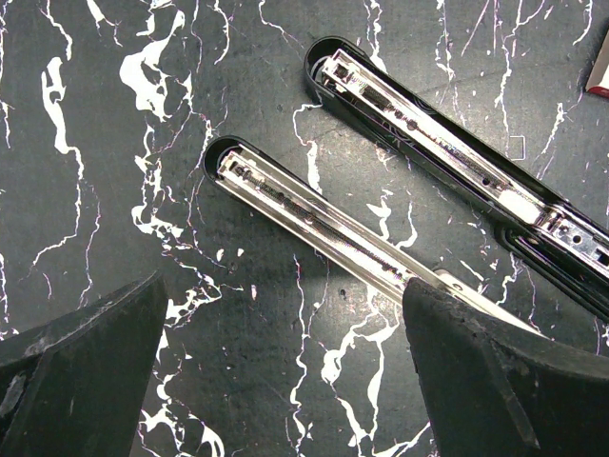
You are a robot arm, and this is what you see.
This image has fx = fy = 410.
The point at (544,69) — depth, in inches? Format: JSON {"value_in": 8.7}
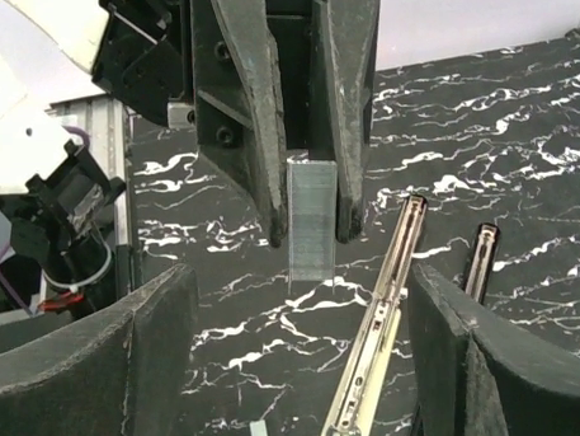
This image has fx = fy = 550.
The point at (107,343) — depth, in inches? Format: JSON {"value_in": 3.6}
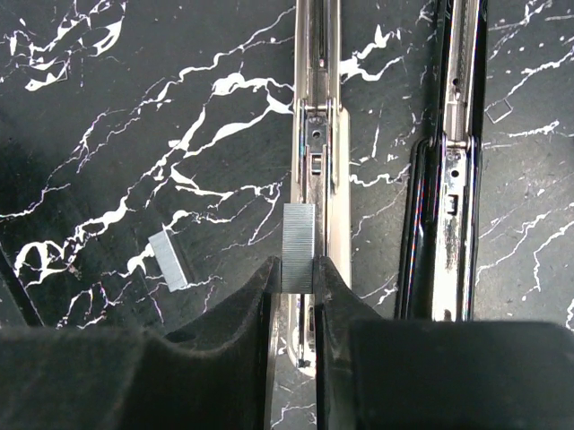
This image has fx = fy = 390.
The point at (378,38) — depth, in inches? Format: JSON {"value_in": 8.9}
